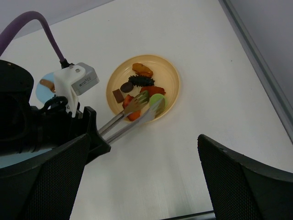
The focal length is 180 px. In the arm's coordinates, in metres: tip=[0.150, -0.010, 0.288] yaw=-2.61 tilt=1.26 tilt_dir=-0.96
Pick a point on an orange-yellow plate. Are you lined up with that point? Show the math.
Orange-yellow plate: at (173, 78)
Spot straight below the gripper: (174, 165)
Gap right in the image ≈ 0.012 m
Gap up in the image ≈ 0.217 m
Image right, in the arm's axes = (cos(yaw), sin(yaw)) = (cos(-2.61), sin(-2.61)) = (-0.862, -0.507)
Image up, in the arm's axes = (-sin(yaw), cos(yaw)) = (0.507, -0.862)
Move = gap right × image right + gap up × image up = 0.012 × (-0.862, -0.507) + 0.217 × (0.507, -0.862) = (0.100, -0.193) m
New position = tip + move = (0.150, -0.010) + (0.100, -0.193) = (0.250, -0.203) m
Distance to move = √(0.100² + (-0.193)²) = 0.217 m
Lined up (within 0.02 m)? 0.217 ≥ 0.02, so no
